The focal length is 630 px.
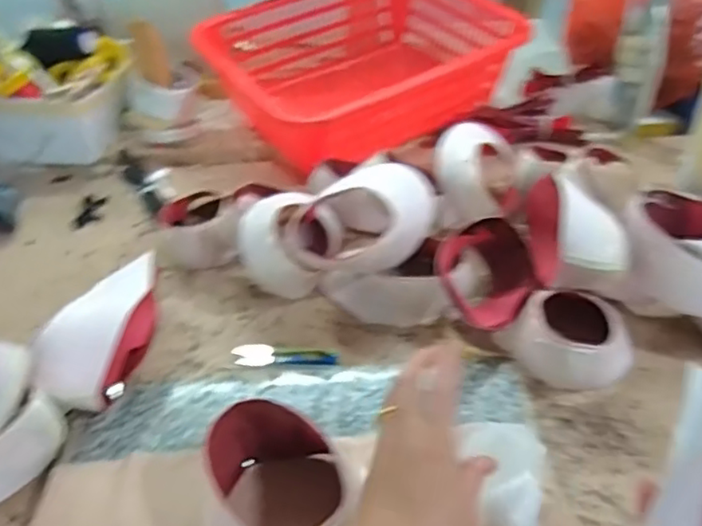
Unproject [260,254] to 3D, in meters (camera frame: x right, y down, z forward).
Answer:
(-0.090, -0.008, 0.621)

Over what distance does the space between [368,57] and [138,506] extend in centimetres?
85.4

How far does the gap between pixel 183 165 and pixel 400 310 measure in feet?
1.381

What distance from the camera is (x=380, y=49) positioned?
1.100 m

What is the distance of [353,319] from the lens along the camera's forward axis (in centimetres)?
66.4

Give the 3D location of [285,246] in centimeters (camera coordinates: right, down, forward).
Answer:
(-6.4, -1.6, 61.2)

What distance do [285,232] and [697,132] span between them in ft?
1.564

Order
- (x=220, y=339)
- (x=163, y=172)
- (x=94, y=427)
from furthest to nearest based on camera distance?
(x=163, y=172), (x=220, y=339), (x=94, y=427)

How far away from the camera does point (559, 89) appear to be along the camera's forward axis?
3.157 feet

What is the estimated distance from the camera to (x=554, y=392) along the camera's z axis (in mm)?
578

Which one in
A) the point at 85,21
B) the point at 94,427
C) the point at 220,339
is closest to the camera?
the point at 94,427

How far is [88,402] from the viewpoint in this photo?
0.517 m

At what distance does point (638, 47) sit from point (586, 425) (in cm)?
54.9

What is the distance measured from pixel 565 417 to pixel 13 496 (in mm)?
468

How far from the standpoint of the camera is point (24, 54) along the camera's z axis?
0.887 m

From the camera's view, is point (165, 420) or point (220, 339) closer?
point (165, 420)

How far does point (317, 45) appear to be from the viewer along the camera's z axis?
1.065 meters

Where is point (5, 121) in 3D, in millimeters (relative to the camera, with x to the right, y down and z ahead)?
(-456, -187, 836)

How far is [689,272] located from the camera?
1.967 ft

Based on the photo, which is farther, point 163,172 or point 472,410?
point 163,172

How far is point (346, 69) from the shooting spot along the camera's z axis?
1102 millimetres

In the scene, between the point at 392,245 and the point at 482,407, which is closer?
the point at 482,407

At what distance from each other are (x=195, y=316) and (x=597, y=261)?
41.1 centimetres
